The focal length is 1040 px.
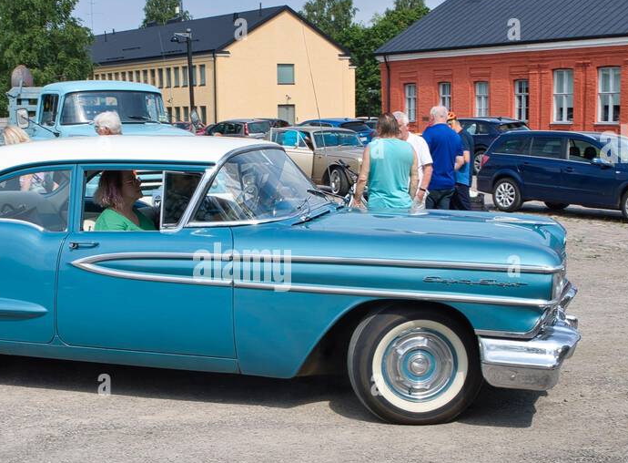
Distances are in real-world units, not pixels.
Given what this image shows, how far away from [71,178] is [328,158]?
58.7 feet

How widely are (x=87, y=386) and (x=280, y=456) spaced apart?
6.41ft

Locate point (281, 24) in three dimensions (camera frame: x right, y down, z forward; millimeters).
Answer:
(-2303, -14364, 73802)

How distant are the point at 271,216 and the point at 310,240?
467mm

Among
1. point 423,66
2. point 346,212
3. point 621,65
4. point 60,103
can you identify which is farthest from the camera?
point 423,66

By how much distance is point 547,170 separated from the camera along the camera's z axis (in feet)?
62.9

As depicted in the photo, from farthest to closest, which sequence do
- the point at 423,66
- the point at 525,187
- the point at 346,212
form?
the point at 423,66 → the point at 525,187 → the point at 346,212

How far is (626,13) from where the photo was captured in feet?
140

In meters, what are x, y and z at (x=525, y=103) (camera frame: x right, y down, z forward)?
(9.10, -5.48, 46.31)

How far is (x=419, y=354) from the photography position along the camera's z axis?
6.00 metres

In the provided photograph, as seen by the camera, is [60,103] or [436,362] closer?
[436,362]

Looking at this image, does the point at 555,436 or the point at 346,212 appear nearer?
the point at 555,436

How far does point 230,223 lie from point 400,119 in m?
3.52

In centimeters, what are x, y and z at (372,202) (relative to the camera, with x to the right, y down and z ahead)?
(49, -24, 883)

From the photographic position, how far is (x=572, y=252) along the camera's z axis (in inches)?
549

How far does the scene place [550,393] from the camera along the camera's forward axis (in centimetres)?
681

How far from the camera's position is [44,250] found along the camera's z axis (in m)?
6.44

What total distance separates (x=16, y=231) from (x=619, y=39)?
3853 centimetres

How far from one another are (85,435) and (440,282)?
2.19 metres

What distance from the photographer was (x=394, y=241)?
6.05 m

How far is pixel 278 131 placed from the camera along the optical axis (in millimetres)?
30917

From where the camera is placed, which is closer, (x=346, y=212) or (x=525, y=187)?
(x=346, y=212)

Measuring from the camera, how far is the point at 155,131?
16.0m
